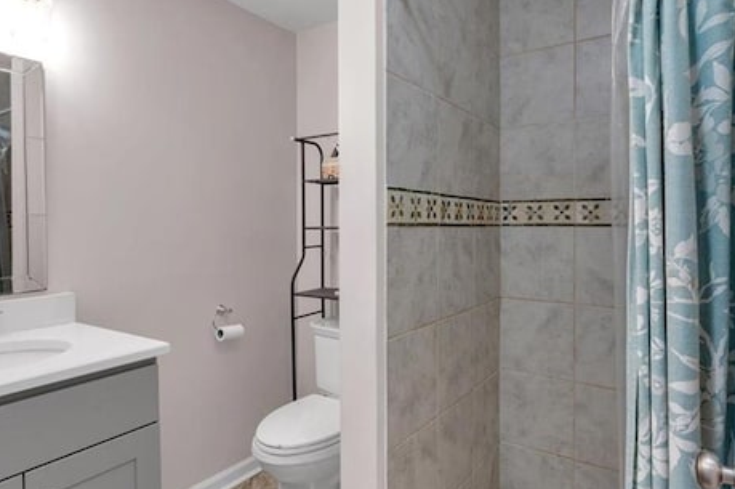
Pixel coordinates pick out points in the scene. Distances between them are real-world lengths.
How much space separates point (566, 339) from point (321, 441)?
3.49 ft

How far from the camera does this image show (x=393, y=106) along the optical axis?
53.2 inches

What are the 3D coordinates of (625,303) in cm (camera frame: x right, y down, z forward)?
(57, 13, 109)

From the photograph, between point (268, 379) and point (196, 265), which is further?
point (268, 379)

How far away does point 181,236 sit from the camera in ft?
7.02

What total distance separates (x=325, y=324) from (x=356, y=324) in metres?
1.03

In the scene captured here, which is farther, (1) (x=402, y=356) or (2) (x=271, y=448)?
(2) (x=271, y=448)

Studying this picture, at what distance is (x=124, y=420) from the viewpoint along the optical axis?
1309mm

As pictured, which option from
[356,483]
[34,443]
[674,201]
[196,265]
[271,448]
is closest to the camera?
[674,201]

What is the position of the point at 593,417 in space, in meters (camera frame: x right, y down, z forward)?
(0.90, 0.69, 1.97)

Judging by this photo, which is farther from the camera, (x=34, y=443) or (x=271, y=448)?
(x=271, y=448)

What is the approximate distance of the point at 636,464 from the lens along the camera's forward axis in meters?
0.97

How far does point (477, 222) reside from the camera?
1.90m

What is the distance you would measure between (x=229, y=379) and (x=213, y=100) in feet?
4.44

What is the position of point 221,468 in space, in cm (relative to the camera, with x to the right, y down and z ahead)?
(-70, 107, 233)

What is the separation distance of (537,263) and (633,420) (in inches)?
44.5

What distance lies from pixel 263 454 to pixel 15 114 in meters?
1.48

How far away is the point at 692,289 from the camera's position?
33.7 inches

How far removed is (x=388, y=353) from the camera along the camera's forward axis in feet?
4.47

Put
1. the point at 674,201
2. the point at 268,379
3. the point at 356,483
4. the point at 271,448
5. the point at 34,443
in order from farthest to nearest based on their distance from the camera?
the point at 268,379 > the point at 271,448 > the point at 356,483 > the point at 34,443 > the point at 674,201

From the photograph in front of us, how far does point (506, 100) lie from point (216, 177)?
1370 millimetres

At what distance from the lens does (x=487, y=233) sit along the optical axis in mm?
1990

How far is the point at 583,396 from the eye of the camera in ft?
6.50
